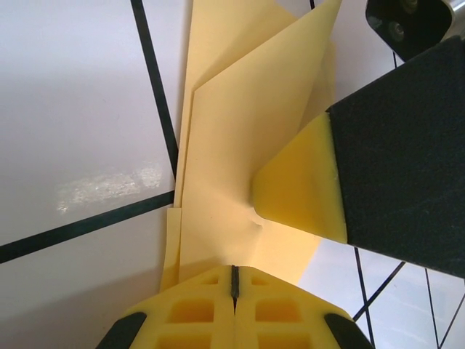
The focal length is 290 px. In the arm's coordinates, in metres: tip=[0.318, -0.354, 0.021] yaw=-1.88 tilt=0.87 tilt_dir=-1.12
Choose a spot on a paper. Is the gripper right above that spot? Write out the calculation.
Paper: pixel (240, 123)
Where the gripper would land: (213, 274)
Gap right in the picture: about 0.011 m
Gap up in the picture: about 0.056 m
Picture right, in the arm's axes = (cos(yaw), sin(yaw)) = (cos(-1.88), sin(-1.88)) = (-0.304, -0.953)
Picture up, in the arm's axes = (-sin(yaw), cos(yaw)) = (0.953, -0.304)
Move = gap right * picture right + gap up * picture up = 0.011 * (-0.304, -0.953) + 0.056 * (0.953, -0.304) = (0.050, -0.028) m
Target = tip + move = (0.318, -0.354) + (0.050, -0.028) = (0.368, -0.382) m
Distance to move = sqrt(0.050^2 + (-0.028)^2) = 0.057 m
Lined up (within 0.02 m)? 0.057 >= 0.02, so no
